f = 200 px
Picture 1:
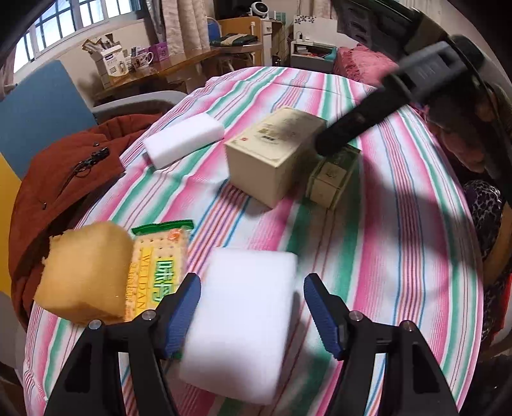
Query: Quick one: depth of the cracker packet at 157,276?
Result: 12.7 cm
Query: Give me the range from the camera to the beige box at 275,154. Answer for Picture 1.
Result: 13.9 cm
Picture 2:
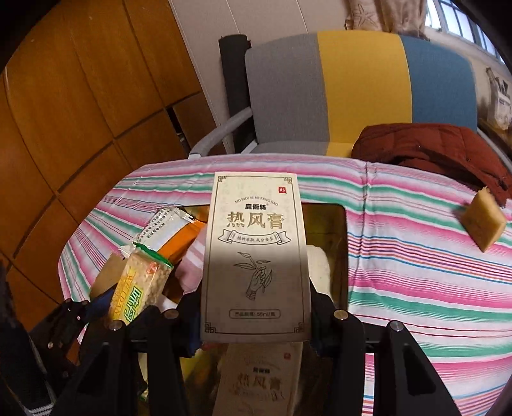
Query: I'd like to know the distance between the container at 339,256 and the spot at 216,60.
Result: 140.1 cm
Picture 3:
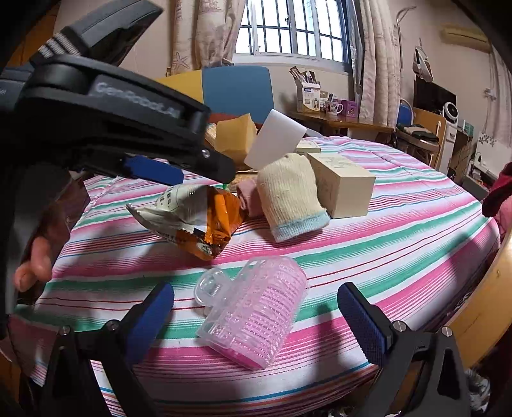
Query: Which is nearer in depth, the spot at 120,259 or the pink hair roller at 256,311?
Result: the pink hair roller at 256,311
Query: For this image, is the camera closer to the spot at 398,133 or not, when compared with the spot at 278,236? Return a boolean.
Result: false
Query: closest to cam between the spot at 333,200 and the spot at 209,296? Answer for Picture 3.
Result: the spot at 209,296
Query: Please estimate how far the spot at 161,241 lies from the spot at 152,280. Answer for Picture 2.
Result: 9.9 cm
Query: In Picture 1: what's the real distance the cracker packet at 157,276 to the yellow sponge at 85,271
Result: 5.4 cm
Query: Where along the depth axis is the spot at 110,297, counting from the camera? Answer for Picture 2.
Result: 14.2 cm
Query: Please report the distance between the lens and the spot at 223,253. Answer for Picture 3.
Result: 18.0 cm
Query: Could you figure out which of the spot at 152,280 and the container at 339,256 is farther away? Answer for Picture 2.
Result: the container at 339,256
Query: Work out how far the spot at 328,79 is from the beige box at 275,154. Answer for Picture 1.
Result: 44.7 cm
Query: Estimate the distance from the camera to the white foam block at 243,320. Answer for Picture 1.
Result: 10.7 cm
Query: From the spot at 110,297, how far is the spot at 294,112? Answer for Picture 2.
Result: 91.8 cm
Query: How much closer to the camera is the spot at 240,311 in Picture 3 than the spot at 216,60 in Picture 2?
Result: 84.6 cm
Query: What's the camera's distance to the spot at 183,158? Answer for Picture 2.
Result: 116.5 cm
